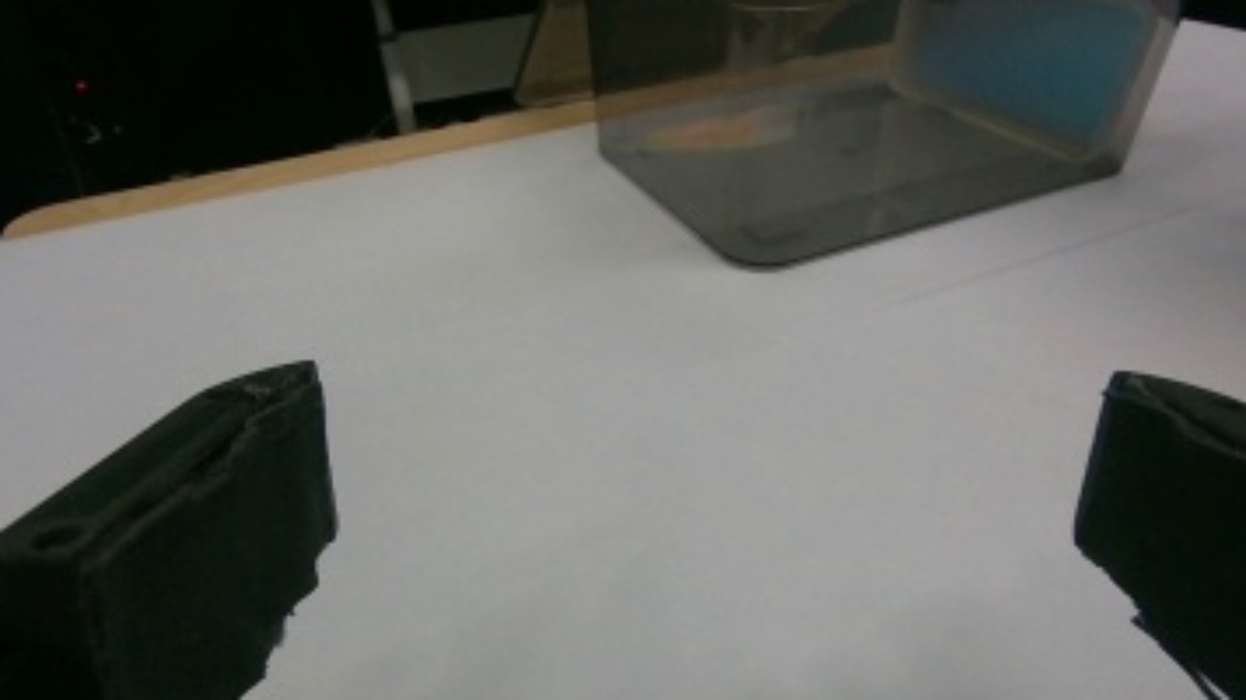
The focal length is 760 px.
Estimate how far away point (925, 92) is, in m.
0.284
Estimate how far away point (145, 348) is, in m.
0.277
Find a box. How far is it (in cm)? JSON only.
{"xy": [859, 92], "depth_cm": 27.1}
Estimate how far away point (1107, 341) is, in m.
0.259
